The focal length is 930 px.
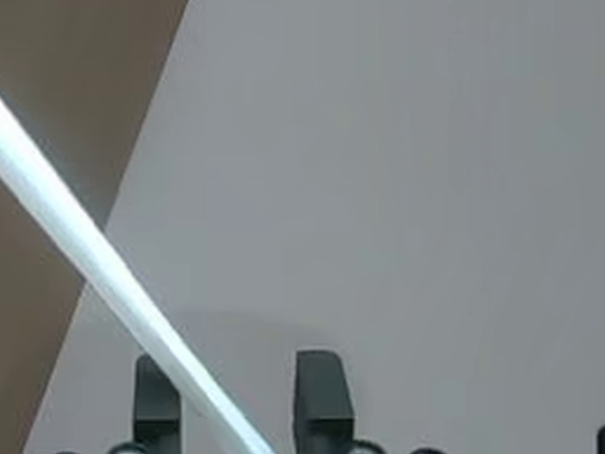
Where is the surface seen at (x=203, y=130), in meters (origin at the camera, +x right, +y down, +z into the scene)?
(-0.078, -0.076, 0.722)

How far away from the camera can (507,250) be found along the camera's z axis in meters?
0.656

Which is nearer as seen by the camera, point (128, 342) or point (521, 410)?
point (521, 410)

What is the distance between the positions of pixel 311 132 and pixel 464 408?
0.226m

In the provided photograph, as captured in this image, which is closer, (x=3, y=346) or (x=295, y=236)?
(x=3, y=346)

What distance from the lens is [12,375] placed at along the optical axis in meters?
0.674

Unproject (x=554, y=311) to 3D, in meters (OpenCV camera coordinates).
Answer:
(0.168, 0.057, 0.645)

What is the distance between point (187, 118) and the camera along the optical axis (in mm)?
724

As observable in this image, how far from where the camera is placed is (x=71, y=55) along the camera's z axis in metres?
0.559

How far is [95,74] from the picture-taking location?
0.605 m

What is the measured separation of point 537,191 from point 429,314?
4.43 inches

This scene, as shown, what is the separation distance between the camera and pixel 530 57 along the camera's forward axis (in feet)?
2.148

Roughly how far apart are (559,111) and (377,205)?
140mm

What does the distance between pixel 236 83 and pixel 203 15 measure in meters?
0.060

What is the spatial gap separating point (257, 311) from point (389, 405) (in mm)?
120

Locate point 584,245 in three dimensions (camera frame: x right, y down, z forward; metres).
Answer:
(0.187, 0.012, 0.641)

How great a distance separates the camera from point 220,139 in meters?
0.720

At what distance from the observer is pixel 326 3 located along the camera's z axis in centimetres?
69.8

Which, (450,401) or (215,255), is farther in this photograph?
(215,255)

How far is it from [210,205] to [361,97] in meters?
0.143

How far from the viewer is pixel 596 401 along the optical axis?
63.6cm
